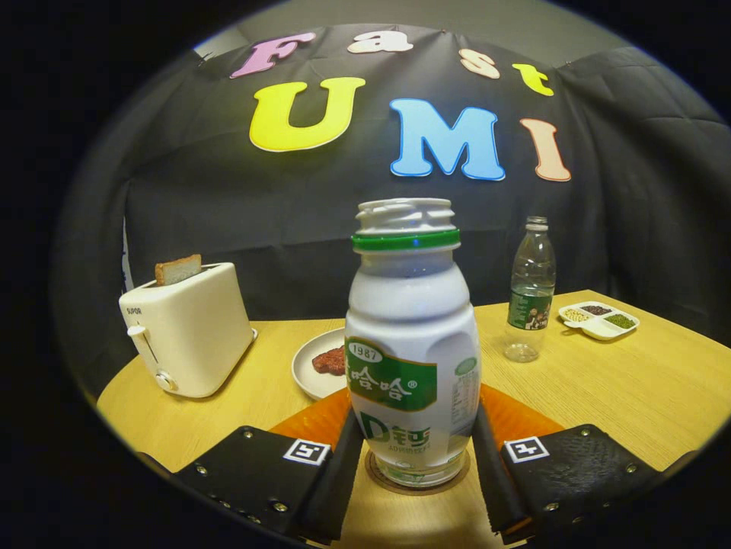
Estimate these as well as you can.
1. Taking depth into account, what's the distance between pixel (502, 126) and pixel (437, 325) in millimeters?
About 826 millimeters.
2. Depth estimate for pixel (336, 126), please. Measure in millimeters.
About 518 millimeters.
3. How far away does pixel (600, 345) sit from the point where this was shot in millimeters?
About 243 millimeters.
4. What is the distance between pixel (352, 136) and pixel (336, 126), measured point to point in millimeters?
About 54 millimeters.
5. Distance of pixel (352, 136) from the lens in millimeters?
About 531 millimeters.
